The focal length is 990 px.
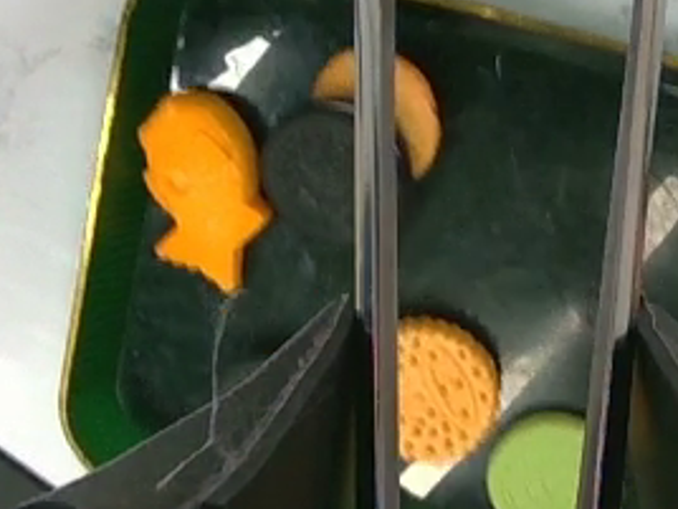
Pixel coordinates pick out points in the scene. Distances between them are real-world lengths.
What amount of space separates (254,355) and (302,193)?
0.216 ft

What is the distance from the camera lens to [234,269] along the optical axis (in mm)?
325

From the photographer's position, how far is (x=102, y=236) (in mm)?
325

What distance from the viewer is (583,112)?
29.7cm

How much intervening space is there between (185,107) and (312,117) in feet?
0.132

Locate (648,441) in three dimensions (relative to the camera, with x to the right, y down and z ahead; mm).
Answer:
(39, 24, 121)

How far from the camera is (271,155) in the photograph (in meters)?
0.303

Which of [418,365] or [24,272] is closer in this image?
[418,365]

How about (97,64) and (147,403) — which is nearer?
(97,64)

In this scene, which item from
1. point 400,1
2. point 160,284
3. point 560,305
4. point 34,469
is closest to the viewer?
point 400,1

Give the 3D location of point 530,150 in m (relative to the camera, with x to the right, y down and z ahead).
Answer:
(0.059, -0.032, 0.303)

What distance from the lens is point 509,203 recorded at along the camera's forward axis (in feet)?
1.015

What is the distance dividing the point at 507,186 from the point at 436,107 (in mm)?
33

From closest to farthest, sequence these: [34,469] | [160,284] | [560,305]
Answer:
[560,305]
[160,284]
[34,469]

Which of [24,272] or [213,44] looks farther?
[24,272]

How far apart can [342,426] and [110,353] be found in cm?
23.6

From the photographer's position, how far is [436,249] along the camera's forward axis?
318 mm

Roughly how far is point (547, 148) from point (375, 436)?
0.595 feet

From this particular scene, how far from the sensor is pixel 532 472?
32.5 cm

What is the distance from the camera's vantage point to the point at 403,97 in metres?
0.292

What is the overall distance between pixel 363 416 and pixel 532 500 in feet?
0.678

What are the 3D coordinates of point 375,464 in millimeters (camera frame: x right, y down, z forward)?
(5, 28, 138)

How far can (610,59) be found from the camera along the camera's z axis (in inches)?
11.13
